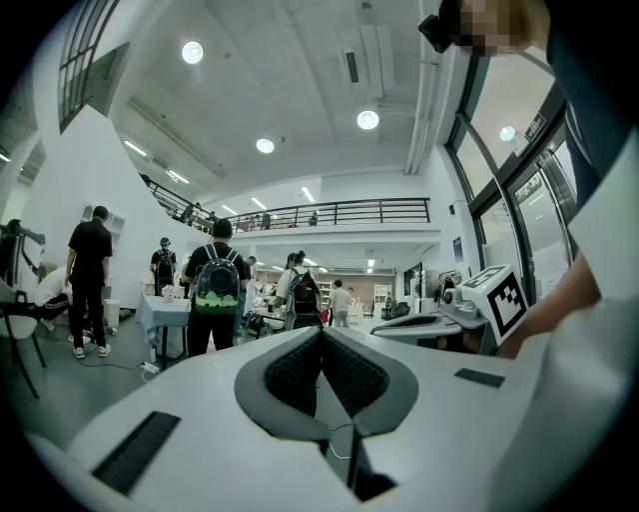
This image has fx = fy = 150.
Query: Let me know the depth of the spot at (x=317, y=221). [m] Format: JSON
Result: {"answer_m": 5.47}
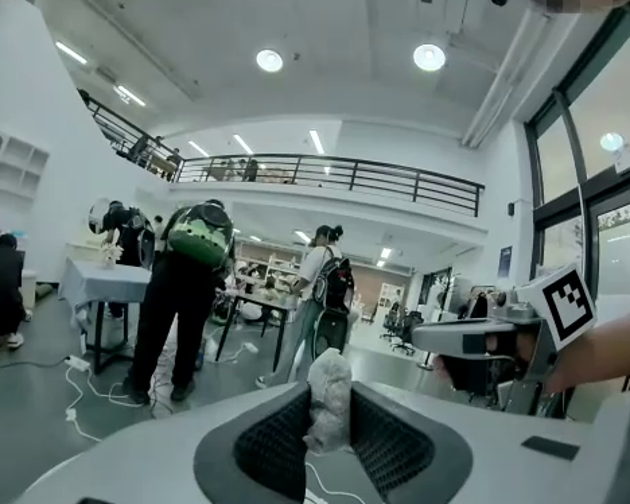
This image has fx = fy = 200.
Query: Let me know the depth of the spot at (x=257, y=360). [m] Format: JSON
Result: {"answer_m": 2.38}
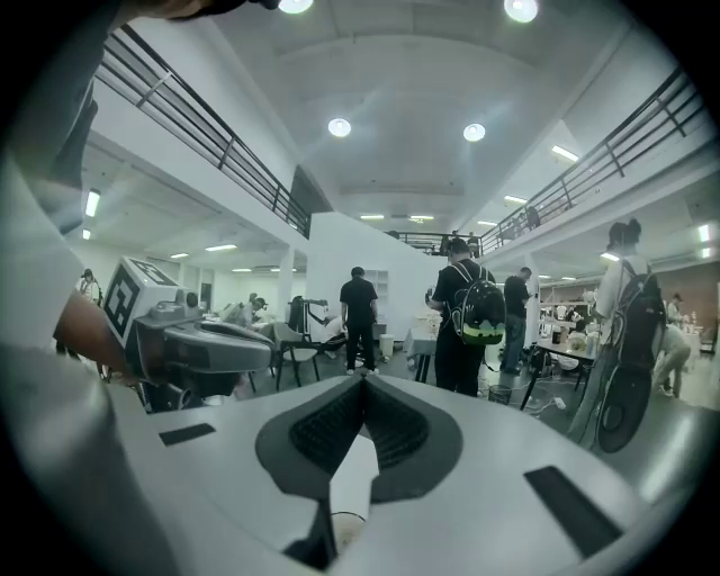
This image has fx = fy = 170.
Query: Let me know the depth of the spot at (x=288, y=278). [m] Format: JSON
Result: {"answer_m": 4.53}
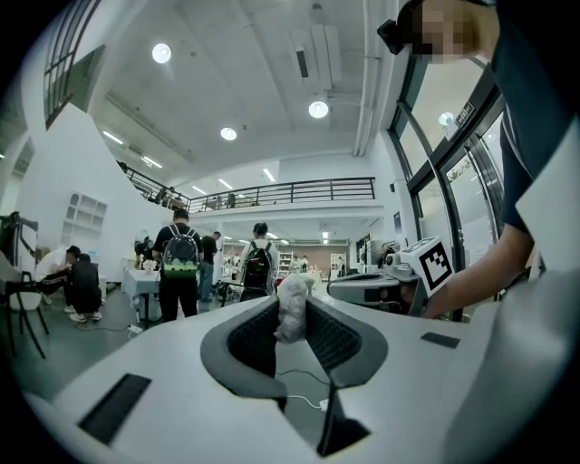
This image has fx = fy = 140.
Query: Let me know the depth of the spot at (x=363, y=186). [m] Format: JSON
Result: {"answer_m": 4.90}
